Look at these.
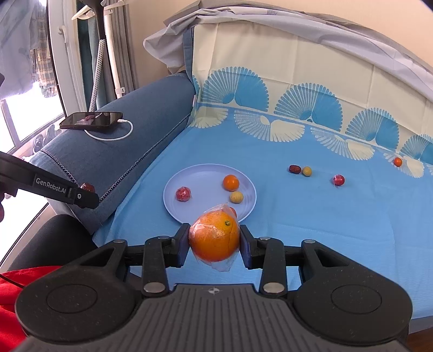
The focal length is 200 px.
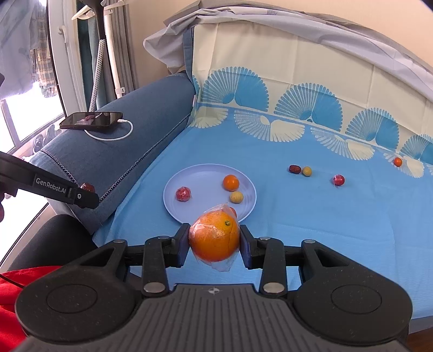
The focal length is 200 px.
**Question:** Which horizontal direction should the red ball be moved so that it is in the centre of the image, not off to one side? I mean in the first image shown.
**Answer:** left

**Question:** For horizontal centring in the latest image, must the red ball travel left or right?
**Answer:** left

